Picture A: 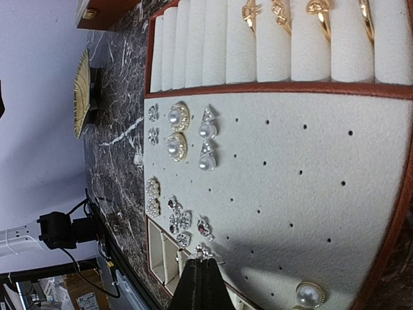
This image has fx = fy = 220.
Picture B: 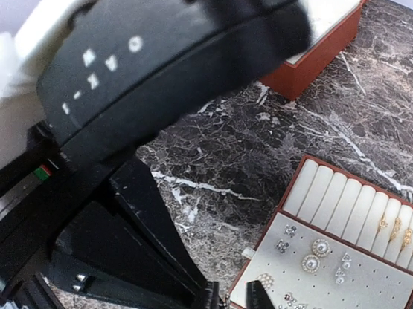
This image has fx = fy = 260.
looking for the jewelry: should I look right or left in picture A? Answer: Right
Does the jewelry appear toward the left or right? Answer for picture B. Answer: Right
